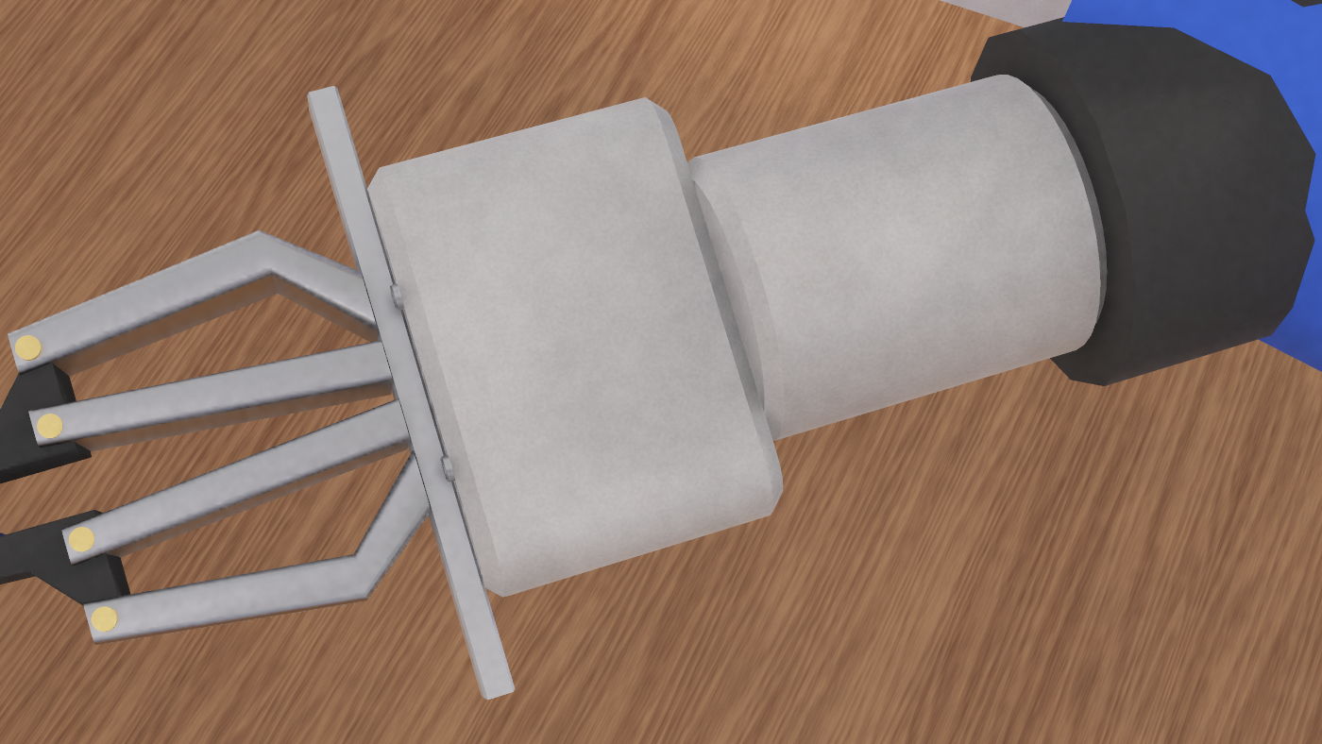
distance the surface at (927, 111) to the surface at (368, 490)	95.5 centimetres.
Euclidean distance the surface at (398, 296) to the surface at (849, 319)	8.5 centimetres.
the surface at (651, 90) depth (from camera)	148.3 centimetres.
